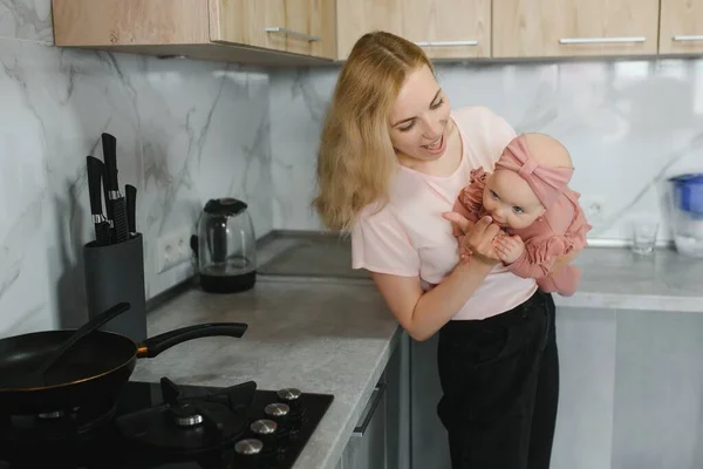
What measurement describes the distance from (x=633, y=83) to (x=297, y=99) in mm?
1028

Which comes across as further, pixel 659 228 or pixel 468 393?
pixel 659 228

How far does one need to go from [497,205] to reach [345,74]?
35 cm

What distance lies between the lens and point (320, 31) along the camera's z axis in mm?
1937

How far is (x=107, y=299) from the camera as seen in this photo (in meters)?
1.35

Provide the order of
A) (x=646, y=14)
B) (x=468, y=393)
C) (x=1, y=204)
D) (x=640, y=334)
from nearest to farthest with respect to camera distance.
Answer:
(x=1, y=204), (x=468, y=393), (x=646, y=14), (x=640, y=334)

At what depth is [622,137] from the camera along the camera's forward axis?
91.1 inches

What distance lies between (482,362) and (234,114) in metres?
1.12

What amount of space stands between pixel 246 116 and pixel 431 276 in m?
1.07

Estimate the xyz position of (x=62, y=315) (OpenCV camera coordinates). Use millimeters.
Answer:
(-534, 151, 1438)

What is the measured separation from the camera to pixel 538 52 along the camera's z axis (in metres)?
1.95

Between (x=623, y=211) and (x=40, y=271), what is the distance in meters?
1.69

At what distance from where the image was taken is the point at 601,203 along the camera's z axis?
2.36 meters

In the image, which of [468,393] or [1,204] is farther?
[468,393]

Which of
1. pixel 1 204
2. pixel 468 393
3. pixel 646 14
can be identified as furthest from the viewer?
pixel 646 14

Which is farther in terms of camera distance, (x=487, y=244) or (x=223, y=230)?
(x=223, y=230)

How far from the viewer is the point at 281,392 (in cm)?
122

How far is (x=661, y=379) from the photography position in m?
2.32

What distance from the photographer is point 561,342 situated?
2.01m

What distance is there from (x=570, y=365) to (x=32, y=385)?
1.38 meters

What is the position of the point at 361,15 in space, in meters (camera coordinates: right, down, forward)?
(0.03, -0.57, 2.04)

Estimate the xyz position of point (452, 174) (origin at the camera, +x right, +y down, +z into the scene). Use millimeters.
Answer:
(188, -112, 1441)

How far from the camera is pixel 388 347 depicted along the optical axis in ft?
4.97
